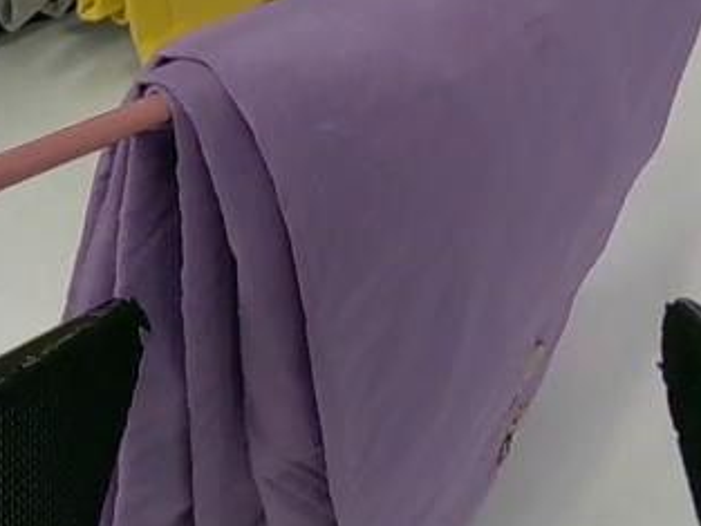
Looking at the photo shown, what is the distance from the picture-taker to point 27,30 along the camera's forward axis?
61.8cm

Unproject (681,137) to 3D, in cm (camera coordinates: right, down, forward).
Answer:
(21.4, -8.1, 54.7)

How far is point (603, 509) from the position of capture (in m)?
0.426

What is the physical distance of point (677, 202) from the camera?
51.9 centimetres

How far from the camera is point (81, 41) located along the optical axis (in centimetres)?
61.1

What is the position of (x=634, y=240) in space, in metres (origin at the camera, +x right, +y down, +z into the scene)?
(0.168, -0.013, 0.507)

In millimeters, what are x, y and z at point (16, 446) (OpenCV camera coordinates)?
(-40, 22, 112)

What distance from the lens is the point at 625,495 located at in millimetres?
429

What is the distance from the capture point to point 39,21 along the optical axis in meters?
0.622

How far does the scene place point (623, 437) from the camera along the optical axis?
0.444 m

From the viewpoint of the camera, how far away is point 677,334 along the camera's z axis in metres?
0.142

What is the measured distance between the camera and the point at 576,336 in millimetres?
476
